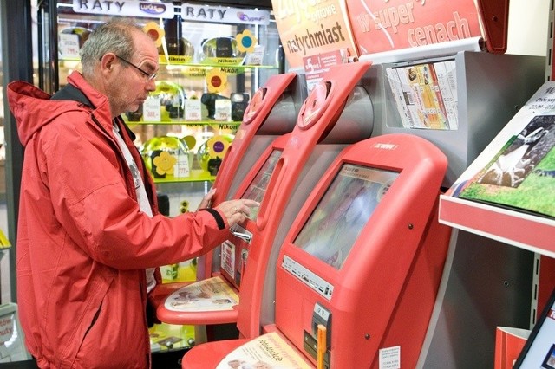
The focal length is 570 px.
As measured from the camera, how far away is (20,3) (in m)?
3.50

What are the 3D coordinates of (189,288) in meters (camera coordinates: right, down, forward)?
(-0.35, 0.41, 2.25)

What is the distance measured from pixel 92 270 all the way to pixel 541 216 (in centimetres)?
145

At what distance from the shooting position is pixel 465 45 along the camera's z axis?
4.63 feet

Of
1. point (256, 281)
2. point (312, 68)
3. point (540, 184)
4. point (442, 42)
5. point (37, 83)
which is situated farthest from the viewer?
point (37, 83)

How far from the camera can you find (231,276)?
2.32 m

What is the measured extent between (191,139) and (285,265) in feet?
8.43

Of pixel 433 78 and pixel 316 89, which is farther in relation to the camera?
pixel 316 89

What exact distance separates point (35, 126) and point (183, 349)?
2262 mm

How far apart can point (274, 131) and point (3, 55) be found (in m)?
2.02

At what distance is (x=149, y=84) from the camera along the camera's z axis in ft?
7.30

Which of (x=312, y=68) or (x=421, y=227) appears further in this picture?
(x=312, y=68)

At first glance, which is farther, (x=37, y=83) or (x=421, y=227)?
(x=37, y=83)

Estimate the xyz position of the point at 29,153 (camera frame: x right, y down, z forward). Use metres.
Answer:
(-0.86, -0.11, 2.00)

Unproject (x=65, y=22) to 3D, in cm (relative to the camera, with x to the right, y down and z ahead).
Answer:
(-135, -103, 365)

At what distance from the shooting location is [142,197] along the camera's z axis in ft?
7.13

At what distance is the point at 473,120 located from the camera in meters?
1.41

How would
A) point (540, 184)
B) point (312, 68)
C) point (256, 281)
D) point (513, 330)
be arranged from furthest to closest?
1. point (312, 68)
2. point (256, 281)
3. point (513, 330)
4. point (540, 184)

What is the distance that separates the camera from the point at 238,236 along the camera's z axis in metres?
2.09

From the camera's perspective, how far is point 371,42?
1881mm

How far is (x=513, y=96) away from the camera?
145cm

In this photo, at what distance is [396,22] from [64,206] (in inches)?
46.3

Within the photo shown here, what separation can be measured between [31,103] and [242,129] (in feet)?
2.93
